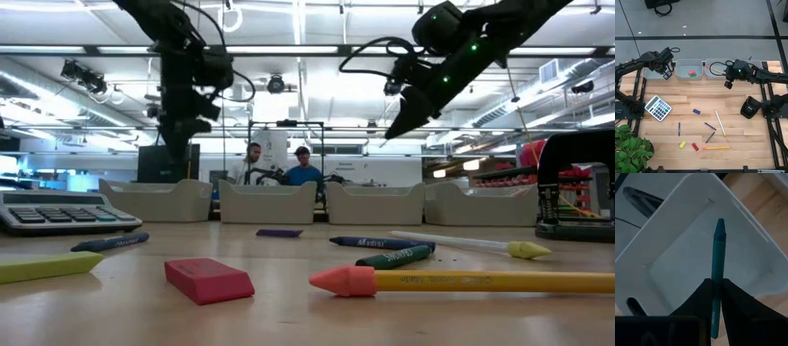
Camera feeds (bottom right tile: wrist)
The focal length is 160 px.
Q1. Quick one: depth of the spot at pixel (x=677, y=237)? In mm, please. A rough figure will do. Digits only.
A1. 245

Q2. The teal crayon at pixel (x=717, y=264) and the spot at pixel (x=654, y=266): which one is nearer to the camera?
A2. teal crayon at pixel (x=717, y=264)

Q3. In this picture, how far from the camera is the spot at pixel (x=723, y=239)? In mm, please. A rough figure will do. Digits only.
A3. 92

